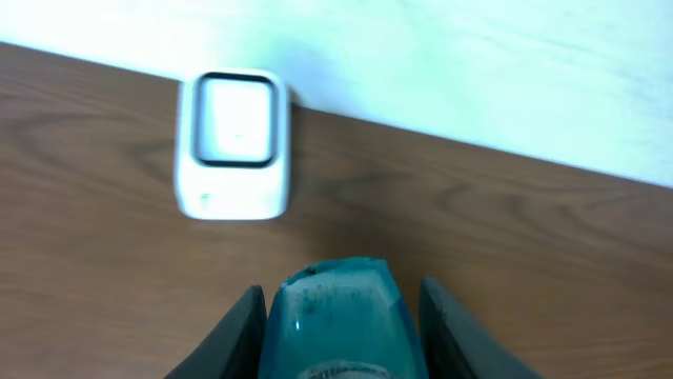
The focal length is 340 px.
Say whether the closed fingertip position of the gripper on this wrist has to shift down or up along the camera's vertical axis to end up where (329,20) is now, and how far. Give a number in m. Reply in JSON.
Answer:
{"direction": "up", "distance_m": 0.180}

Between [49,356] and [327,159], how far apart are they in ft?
0.94

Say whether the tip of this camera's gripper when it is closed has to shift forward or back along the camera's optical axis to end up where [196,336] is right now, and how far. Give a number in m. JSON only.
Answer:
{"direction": "forward", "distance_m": 0.178}

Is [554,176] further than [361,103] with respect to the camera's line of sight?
Yes

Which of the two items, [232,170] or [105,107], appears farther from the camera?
[105,107]

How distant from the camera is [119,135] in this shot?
1.109ft

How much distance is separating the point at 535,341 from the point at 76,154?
0.48 m

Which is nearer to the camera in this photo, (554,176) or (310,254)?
(310,254)

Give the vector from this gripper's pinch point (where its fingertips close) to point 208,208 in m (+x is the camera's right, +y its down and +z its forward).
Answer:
(-0.101, -0.018, 0.182)

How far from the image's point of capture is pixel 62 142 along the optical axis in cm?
32.1

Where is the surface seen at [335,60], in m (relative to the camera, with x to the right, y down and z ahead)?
(0.002, -0.124, 0.331)

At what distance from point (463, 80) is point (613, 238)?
0.975 feet

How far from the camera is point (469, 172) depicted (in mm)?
421

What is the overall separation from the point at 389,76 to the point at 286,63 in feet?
0.34

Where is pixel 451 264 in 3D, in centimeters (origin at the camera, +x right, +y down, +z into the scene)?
(12.4, 8.0, 35.7)

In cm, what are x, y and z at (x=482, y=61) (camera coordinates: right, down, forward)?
(13.8, -11.7, 31.5)

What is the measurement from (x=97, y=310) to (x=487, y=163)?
0.44 m

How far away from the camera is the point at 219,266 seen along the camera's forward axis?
0.992 ft

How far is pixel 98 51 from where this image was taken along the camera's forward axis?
13.91 inches

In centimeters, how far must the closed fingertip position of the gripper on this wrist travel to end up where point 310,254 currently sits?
23.4

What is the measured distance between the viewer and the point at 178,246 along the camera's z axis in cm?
30.2

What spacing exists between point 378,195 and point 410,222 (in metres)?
0.05

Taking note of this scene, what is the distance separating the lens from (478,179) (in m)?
0.42

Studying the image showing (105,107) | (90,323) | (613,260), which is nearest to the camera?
(90,323)

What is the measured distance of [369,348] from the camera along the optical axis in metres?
0.07

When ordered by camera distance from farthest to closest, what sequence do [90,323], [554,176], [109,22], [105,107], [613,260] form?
[554,176], [613,260], [105,107], [109,22], [90,323]

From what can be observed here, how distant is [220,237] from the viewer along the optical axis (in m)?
0.31
